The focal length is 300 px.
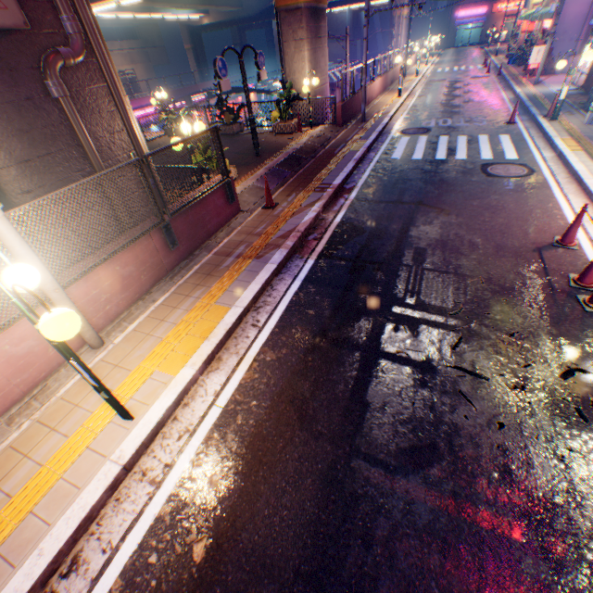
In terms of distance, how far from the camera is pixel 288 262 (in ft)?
21.4

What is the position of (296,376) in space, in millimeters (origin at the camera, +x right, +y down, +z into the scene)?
(7, 1156, 4277)

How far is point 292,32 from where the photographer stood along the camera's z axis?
44.2 ft

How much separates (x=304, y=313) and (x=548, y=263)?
15.5ft

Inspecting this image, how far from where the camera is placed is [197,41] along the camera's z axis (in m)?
45.5

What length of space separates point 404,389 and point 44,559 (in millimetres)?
4159

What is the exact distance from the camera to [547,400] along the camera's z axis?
3.63 meters

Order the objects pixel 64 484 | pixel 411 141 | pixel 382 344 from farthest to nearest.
pixel 411 141 → pixel 382 344 → pixel 64 484

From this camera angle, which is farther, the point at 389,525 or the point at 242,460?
the point at 242,460

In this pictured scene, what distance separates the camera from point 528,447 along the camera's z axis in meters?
3.26

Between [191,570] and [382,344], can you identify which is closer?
[191,570]

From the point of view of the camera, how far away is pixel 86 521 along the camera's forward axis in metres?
3.05

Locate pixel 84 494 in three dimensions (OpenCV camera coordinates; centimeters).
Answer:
(-227, 212, 318)

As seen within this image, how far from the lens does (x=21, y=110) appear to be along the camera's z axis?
15.7ft

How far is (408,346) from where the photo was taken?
447 centimetres

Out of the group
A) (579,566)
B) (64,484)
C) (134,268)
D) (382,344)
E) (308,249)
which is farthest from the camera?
(308,249)

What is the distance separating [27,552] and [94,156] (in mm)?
5937

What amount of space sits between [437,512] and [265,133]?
16293mm

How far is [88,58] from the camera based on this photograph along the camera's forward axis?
5527mm

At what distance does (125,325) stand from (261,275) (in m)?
2.58

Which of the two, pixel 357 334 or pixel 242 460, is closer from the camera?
pixel 242 460

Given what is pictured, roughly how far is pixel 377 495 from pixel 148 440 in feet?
9.00

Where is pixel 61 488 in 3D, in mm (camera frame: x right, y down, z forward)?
(-2575, 2107, 3250)
